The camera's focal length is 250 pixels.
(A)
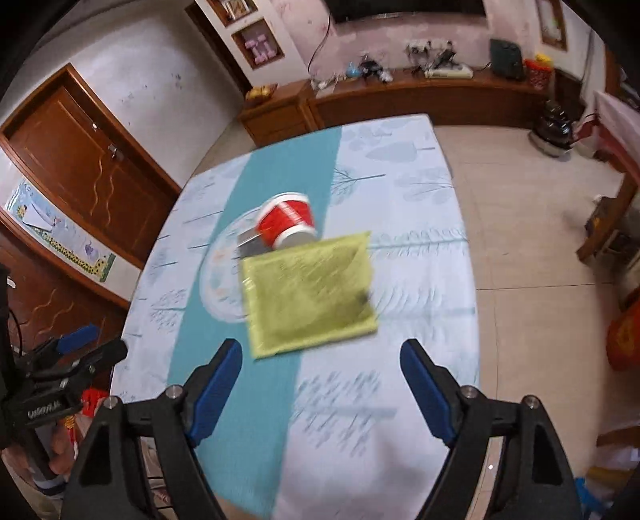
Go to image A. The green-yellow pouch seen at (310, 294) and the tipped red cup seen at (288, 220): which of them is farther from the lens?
the tipped red cup
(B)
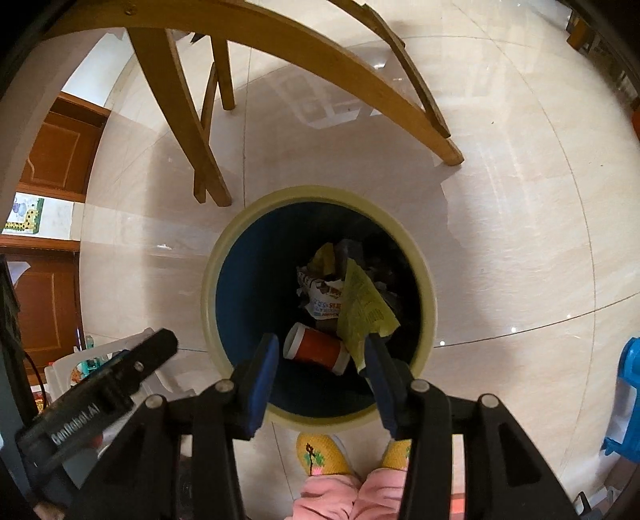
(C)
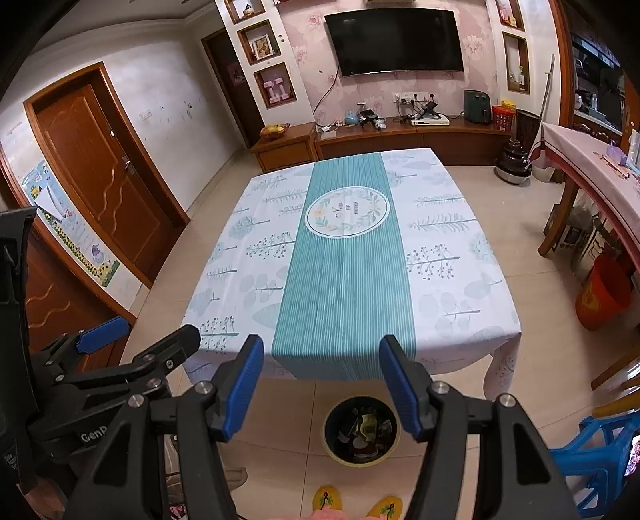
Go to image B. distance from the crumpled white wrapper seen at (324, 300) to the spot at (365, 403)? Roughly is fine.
approximately 15cm
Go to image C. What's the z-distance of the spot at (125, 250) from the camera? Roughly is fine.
approximately 167cm
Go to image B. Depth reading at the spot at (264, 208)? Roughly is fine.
approximately 22cm
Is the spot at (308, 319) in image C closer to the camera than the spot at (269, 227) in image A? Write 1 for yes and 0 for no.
0
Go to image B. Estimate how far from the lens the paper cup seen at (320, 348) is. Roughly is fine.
approximately 30cm
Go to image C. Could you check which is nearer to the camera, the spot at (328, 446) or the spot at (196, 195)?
the spot at (328, 446)
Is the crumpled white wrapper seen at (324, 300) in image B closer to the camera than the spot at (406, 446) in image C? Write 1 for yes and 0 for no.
1
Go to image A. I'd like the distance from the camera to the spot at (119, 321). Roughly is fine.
approximately 153cm
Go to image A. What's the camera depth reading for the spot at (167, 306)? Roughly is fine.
approximately 38cm
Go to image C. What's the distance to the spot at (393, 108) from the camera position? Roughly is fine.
approximately 175cm
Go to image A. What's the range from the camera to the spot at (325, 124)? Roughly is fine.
approximately 149cm
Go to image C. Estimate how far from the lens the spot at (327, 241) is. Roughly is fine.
approximately 52cm
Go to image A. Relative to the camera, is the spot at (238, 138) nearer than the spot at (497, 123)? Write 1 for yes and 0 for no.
0
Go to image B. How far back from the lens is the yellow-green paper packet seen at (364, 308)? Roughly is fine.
approximately 24cm
